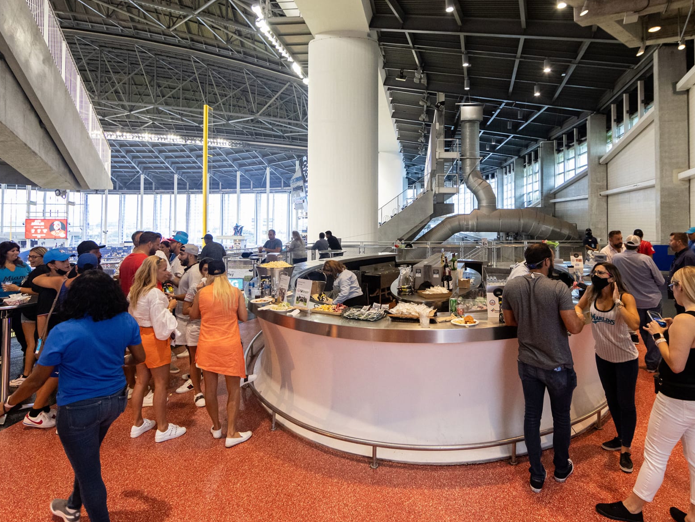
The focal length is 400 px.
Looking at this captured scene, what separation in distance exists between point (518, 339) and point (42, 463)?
12.1 ft

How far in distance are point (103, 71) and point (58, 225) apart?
11.3 meters

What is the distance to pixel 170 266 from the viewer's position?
229 inches

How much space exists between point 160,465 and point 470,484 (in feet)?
7.57

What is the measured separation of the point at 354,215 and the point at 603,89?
39.0ft

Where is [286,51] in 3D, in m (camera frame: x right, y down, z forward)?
(-1.83, -6.47, 12.47)

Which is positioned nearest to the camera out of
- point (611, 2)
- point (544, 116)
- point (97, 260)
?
point (97, 260)

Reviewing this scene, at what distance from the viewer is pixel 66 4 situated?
15604 mm

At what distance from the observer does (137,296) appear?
3302 mm

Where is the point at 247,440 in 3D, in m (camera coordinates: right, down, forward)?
(-0.83, 1.52, 3.45)

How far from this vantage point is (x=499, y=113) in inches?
747

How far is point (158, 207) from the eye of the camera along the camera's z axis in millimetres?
40032

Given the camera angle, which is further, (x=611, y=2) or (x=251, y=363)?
(x=611, y=2)

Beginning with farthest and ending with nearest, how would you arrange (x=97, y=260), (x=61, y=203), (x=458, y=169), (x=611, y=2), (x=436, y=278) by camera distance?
(x=61, y=203), (x=458, y=169), (x=611, y=2), (x=436, y=278), (x=97, y=260)

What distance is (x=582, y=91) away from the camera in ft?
50.0

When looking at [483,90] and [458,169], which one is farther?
[458,169]

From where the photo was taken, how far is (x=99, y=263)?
13.8 feet

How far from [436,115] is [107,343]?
1542cm

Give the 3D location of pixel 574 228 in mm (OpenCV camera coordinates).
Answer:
(10507, -1518, 17488)

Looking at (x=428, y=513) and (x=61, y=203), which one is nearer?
(x=428, y=513)

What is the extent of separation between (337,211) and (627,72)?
11.6m

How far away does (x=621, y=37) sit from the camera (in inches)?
312

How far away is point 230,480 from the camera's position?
9.44 ft
